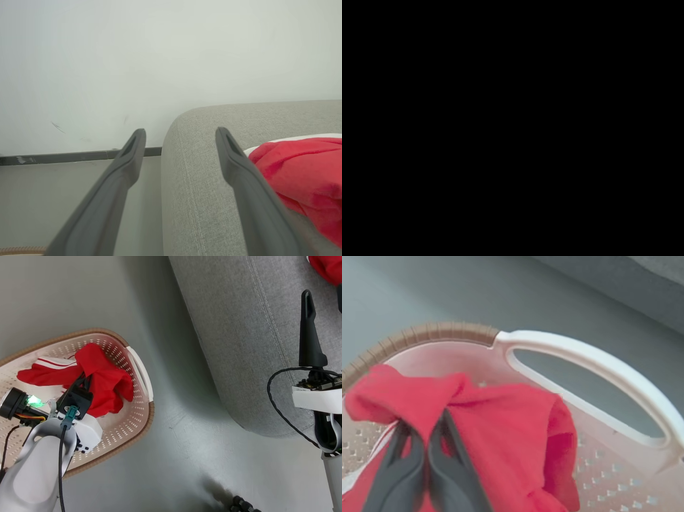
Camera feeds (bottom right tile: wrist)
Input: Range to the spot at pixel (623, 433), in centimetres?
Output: approx. 20.3 centimetres
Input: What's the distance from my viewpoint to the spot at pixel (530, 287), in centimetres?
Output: approx. 48.3 centimetres
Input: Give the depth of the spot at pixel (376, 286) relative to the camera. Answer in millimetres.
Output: approx. 459 millimetres
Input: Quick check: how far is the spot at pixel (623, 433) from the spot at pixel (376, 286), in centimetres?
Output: approx. 40.2 centimetres
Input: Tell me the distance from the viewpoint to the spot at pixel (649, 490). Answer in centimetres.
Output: approx. 20.9 centimetres
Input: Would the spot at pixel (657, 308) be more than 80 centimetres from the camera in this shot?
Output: no
